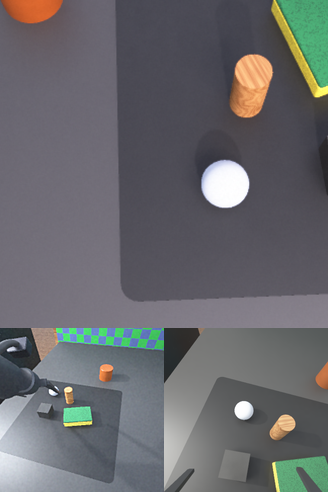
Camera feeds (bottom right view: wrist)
Input: Would the ball at (x=244, y=410) be farther from the viewpoint than point (x=277, y=367)?
Output: no
Input: How far is the sponge at (x=293, y=483) from me, looking through this camera? A rough figure will do. Don't use digits.
Output: seven inches
Input: depth from camera for the block at (x=234, y=465)
A rough figure will do. Don't use digits.
Output: seven inches
Input: Camera-to-cylinder at (x=282, y=427) range? A rough figure will do. Don't use digits.
Output: seven inches
